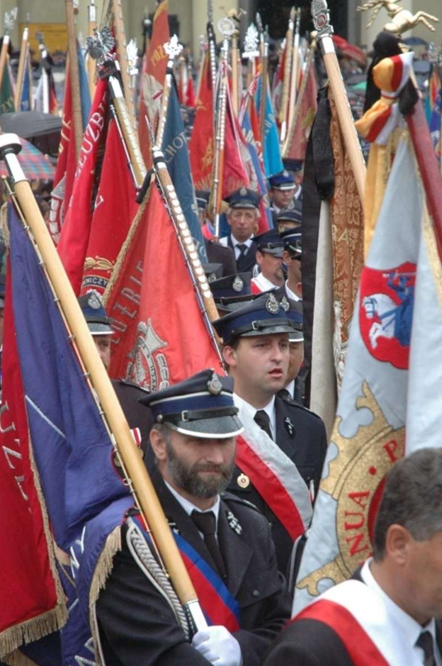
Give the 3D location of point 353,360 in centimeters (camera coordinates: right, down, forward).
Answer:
(28, 6, 607)

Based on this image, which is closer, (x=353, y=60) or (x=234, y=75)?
(x=234, y=75)

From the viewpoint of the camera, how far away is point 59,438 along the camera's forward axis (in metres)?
7.85

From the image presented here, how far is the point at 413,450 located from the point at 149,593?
1.30 meters

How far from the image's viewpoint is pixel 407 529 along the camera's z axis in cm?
491

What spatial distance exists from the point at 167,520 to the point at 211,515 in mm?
194

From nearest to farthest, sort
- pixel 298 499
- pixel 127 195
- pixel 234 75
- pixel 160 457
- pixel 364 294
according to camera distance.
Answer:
pixel 364 294 < pixel 160 457 < pixel 298 499 < pixel 127 195 < pixel 234 75

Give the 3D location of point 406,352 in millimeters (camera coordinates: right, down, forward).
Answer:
(392, 41, 6091)

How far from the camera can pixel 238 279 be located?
12.2 meters

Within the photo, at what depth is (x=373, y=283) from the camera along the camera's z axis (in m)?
6.09

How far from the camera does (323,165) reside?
8913 mm

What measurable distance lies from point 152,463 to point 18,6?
186 ft

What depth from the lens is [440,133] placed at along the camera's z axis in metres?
30.5

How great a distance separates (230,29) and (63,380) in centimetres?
1621

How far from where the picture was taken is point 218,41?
4692 centimetres

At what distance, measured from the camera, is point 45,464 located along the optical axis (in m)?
7.86

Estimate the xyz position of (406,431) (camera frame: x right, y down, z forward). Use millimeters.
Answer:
(376, 199, 5849)

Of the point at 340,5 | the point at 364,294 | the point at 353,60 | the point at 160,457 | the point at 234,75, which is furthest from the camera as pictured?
the point at 340,5

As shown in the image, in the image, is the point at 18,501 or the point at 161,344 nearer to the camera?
the point at 18,501

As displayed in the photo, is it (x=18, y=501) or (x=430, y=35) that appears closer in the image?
(x=18, y=501)

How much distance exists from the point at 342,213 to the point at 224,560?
1751 millimetres

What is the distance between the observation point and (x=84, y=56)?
50.7ft

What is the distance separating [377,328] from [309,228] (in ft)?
9.86
